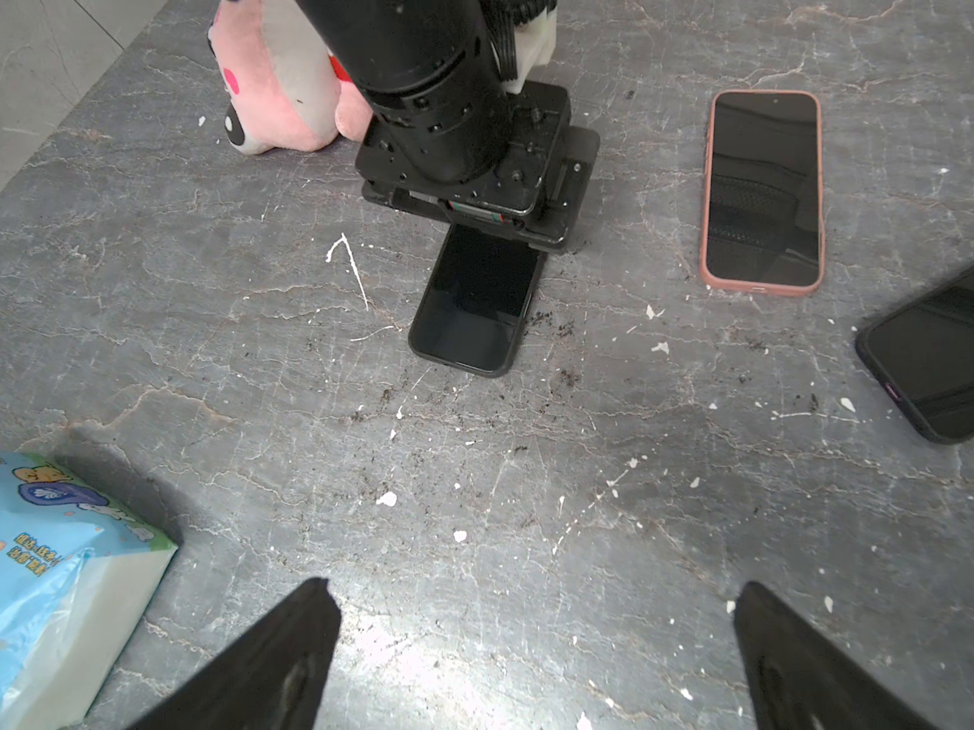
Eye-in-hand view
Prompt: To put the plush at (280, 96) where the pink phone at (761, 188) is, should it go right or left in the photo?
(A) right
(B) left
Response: A

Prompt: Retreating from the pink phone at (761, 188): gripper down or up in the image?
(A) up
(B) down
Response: B

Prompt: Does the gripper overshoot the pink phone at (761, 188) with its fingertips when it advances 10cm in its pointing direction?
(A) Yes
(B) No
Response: B

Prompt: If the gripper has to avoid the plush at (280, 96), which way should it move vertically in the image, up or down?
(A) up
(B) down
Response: B

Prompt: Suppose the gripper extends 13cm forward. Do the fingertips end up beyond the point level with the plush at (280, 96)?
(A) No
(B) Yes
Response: A

